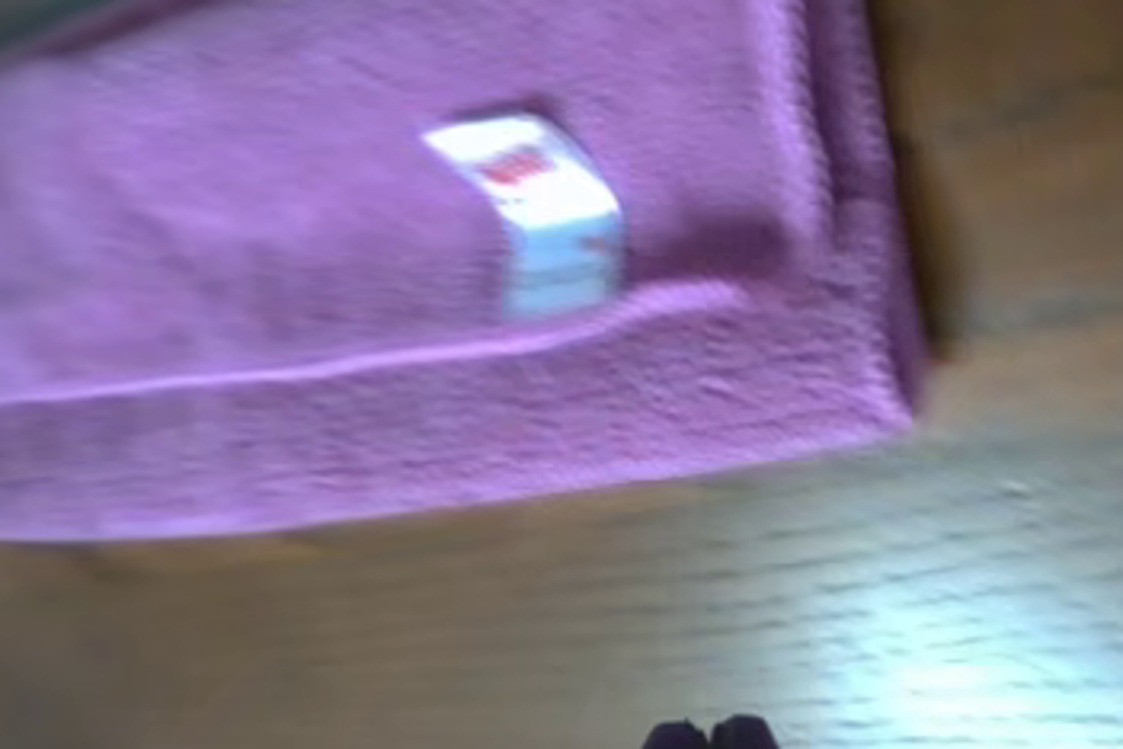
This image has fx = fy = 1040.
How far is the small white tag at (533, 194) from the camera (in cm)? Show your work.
Physical size ≈ 3.2 cm
Endpoints: (498, 118), (584, 304)
Size in the image = √((584 - 498)² + (304 - 118)²) = 205 px
Distance = focal length × physical size / size in the image = 1040 × 3.2 / 205 = 16.2 cm
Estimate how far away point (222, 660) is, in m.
0.271
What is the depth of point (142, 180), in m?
0.201
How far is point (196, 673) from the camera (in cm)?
27.8
